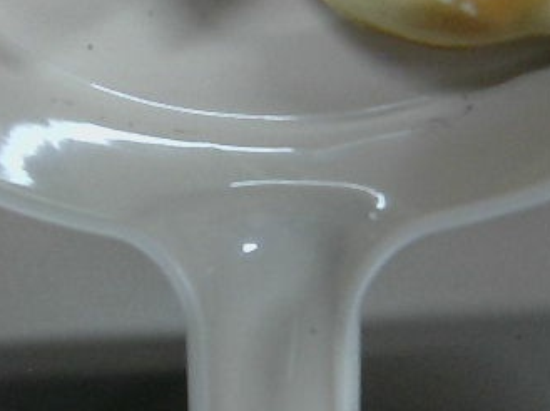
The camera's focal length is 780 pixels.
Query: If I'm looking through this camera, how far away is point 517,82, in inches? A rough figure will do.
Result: approx. 7 in
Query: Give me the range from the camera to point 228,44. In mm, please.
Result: approx. 191 mm
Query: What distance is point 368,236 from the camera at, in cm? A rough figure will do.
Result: approx. 16 cm
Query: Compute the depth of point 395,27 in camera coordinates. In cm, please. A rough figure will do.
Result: approx. 18 cm
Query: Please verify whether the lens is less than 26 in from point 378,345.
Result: yep
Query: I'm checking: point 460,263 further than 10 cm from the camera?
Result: yep
